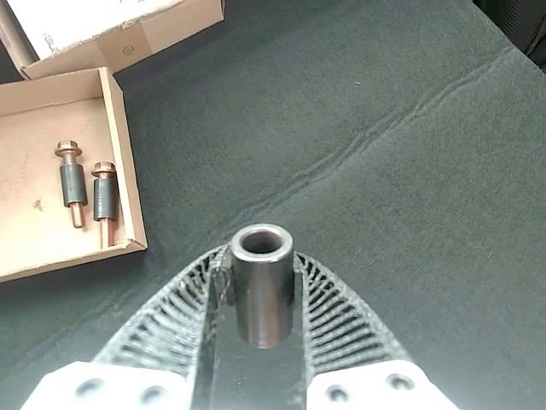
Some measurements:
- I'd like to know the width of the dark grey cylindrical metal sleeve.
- Approx. 0.7 inches.
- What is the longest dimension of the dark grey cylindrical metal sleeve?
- Approx. 1.6 inches.
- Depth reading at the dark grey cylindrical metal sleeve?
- Approx. 4.7 inches.
